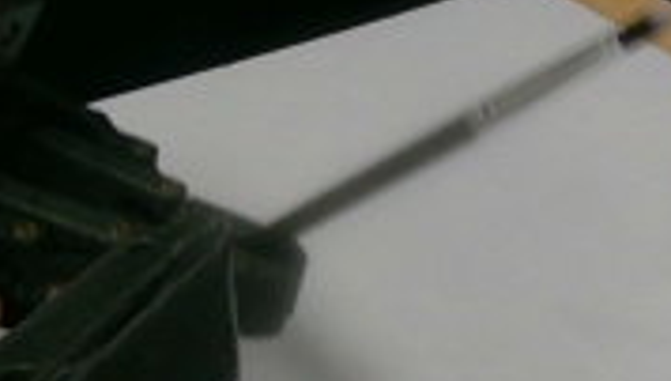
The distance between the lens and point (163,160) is 476mm.
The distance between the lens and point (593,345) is 335mm.
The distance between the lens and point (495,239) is 396mm.
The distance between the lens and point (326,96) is 515mm.
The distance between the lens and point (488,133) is 469mm.
